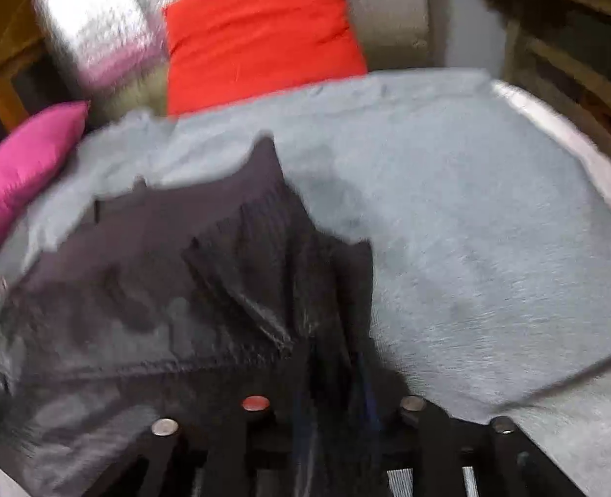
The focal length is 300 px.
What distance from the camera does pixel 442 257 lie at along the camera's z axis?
192mm

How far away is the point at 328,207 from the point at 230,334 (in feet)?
0.45

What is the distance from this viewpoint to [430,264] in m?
0.19

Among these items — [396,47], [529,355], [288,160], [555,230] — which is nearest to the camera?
[529,355]

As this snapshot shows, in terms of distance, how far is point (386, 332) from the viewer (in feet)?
0.56

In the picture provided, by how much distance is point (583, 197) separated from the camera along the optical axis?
18.6 cm

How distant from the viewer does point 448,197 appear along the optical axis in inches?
8.75

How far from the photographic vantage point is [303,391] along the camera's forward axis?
0.270 feet

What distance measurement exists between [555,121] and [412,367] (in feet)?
1.16

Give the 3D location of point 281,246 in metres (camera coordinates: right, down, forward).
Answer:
(-0.014, -0.001, 0.168)

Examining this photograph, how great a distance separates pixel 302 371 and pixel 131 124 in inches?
19.16

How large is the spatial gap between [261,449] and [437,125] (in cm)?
32.9

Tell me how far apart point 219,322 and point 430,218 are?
165 mm

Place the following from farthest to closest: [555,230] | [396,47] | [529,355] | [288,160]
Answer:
[396,47] → [288,160] → [555,230] → [529,355]

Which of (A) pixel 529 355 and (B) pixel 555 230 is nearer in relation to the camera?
(A) pixel 529 355

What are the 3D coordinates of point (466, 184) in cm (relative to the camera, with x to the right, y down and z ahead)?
(13.6, -5.7, 22.7)

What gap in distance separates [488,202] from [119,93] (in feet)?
2.99

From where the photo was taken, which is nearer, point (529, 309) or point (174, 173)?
point (529, 309)

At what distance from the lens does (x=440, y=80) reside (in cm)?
34.5

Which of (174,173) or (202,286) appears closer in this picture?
(202,286)

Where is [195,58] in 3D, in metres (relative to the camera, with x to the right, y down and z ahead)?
(-0.222, -0.372, 0.477)

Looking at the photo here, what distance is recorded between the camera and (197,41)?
1.548ft

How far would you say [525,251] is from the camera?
0.18 meters
